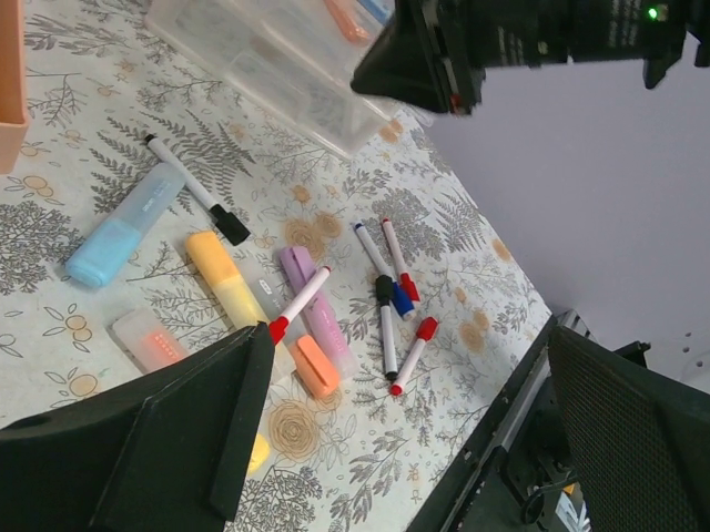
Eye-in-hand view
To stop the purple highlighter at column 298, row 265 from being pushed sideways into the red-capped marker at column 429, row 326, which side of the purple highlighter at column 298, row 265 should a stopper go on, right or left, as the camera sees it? right
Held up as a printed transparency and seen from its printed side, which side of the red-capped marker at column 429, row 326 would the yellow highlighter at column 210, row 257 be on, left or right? left
